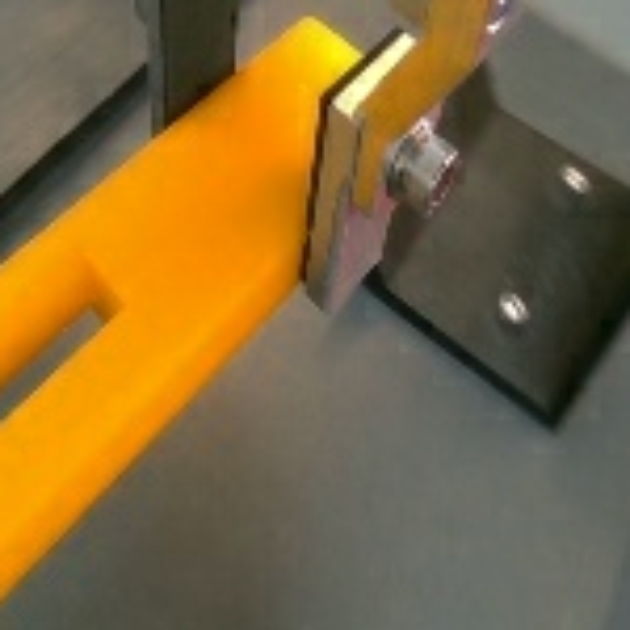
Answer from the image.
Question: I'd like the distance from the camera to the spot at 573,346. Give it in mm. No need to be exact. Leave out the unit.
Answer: 282

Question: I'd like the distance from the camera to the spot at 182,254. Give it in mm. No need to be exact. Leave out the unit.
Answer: 124

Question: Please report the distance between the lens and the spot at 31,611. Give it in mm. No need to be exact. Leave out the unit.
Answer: 200

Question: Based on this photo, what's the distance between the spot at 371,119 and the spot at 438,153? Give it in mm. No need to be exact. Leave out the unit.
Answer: 14

